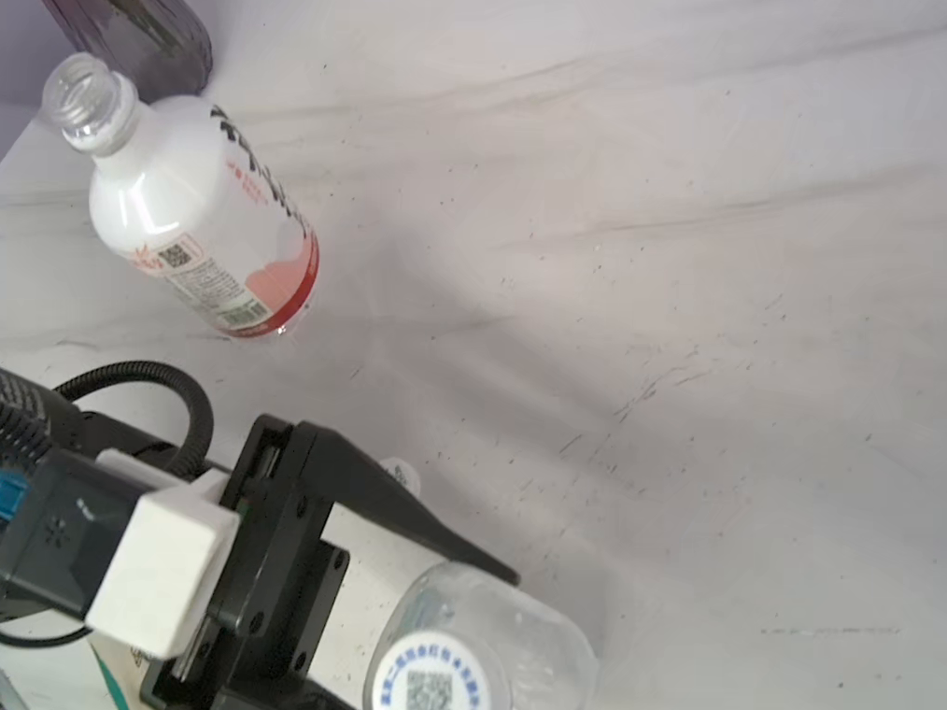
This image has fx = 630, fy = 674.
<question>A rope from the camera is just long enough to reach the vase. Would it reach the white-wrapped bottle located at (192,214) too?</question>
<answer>yes</answer>
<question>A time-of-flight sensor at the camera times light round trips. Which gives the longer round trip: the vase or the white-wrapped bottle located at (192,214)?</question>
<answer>the vase</answer>
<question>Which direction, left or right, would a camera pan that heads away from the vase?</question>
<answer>right</answer>
